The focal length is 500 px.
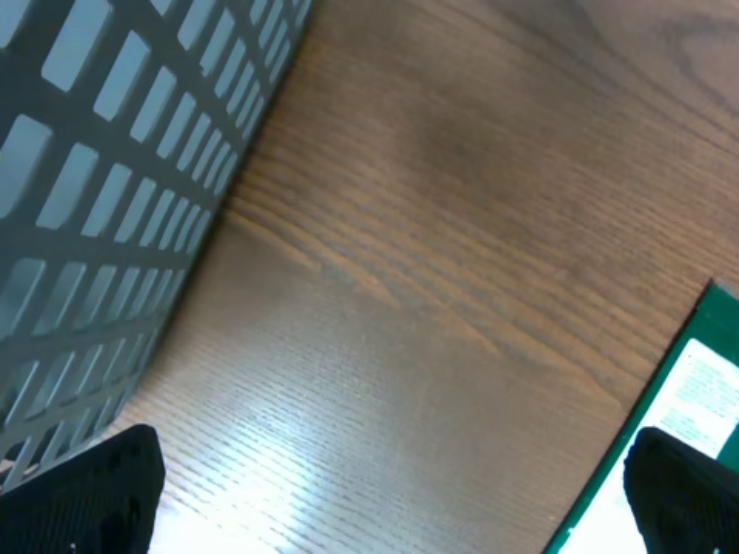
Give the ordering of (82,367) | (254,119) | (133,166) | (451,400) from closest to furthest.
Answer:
(133,166) < (82,367) < (254,119) < (451,400)

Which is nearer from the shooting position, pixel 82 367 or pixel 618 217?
pixel 82 367

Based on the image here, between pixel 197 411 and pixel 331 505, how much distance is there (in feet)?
0.35

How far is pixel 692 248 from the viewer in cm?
32.8

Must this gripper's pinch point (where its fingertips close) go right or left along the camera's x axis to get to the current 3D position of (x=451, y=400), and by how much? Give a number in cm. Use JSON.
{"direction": "right", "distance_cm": 5.2}

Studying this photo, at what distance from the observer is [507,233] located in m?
0.33

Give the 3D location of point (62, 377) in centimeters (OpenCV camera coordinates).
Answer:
(-12.1, 4.0, 20.1)

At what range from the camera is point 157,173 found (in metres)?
0.20

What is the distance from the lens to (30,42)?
0.12 m

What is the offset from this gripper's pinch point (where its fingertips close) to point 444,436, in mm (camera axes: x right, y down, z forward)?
(46, 71, 232)

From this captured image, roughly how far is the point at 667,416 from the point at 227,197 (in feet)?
1.05

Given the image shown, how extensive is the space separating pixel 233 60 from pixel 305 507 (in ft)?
0.88

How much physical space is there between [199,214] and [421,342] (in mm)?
158

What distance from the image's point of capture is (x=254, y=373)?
13.10 inches

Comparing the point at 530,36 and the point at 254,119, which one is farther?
the point at 530,36

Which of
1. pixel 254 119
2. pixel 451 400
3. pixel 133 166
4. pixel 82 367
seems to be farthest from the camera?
pixel 451 400

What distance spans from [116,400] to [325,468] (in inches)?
5.27

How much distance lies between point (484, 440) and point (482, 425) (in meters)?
0.01

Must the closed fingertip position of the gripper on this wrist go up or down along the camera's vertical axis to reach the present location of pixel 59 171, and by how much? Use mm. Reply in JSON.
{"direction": "up", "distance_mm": 64}

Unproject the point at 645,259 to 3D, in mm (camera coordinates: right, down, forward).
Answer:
(187, -12, 329)

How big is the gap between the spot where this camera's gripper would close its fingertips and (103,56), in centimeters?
12.9

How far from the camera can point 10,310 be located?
14.9cm

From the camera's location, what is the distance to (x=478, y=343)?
329 mm

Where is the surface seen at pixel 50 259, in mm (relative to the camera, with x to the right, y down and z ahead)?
(-98, -5, 156)

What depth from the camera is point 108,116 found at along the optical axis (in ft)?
0.50

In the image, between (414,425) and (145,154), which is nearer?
(145,154)

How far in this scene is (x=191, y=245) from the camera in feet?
0.93
